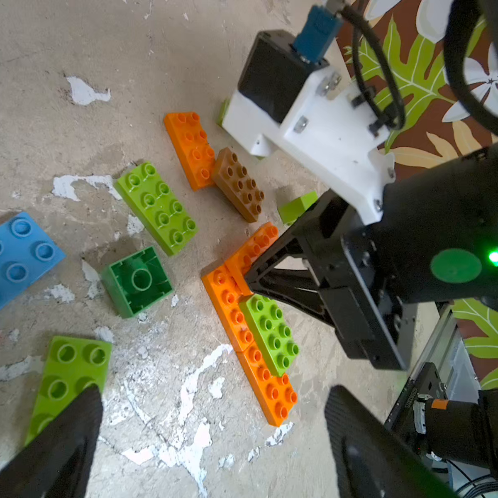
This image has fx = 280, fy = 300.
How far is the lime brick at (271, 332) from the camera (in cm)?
24.2
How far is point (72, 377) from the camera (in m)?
0.15
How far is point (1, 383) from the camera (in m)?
0.14
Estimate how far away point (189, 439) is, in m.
0.19
